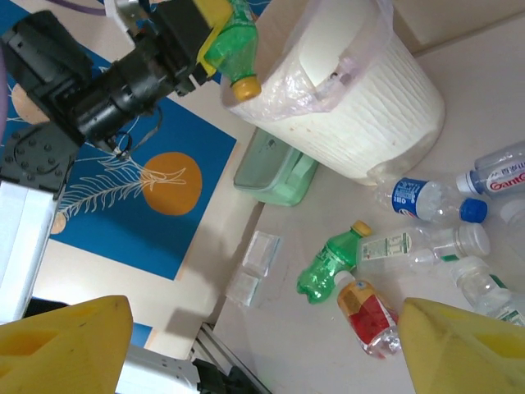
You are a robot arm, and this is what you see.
**If the picture were mirrored horizontally, on which side of the red-printed bottle located at (372,319) would the yellow cap located at (247,88) show up, right or left?
[A] left [B] right**
B

**If you flipped this picture across its vertical axis, on which side of the yellow cap located at (247,88) would the red-printed bottle located at (372,319) be: left or right?
[A] left [B] right**
A

**Would recording the width of the yellow cap located at (247,88) in place of the width of the red-printed bottle located at (372,319) overestimate or underestimate the true width of the red-printed bottle located at (372,319)?
[A] underestimate [B] overestimate**
A

**Could a hand that only just wraps around the blue cap located at (474,209) manage to wrap around the red-printed bottle located at (372,319)?
[A] no [B] yes**
A

